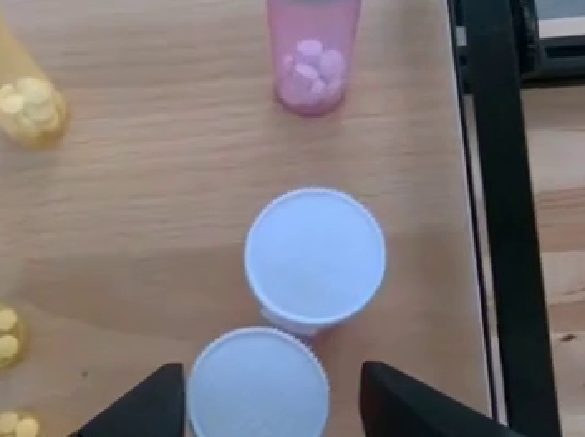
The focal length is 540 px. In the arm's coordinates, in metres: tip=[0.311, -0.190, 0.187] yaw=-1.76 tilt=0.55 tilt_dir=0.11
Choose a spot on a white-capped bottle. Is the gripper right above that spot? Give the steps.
White-capped bottle: pixel (259, 427)
Spot straight below the gripper: (282, 383)
Error right in the picture ≈ -0.003 m
Error up in the picture ≈ -0.008 m
Picture right, in the arm's axes = (cos(yaw), sin(yaw)) = (cos(-1.76), sin(-1.76)) = (-0.188, -0.982)
Picture up, in the arm's axes = (-sin(yaw), cos(yaw)) = (0.982, -0.188)
Move = error right * picture right + error up * picture up = -0.003 * (-0.188, -0.982) + (-0.008) * (0.982, -0.188) = (-0.007, 0.004) m
Target = tip + move = (0.311, -0.190) + (-0.007, 0.004) = (0.304, -0.186) m
Distance to move = sqrt((-0.007)^2 + 0.004^2) = 0.008 m
Lined up (within 0.02 m)? 0.008 < 0.02, so yes
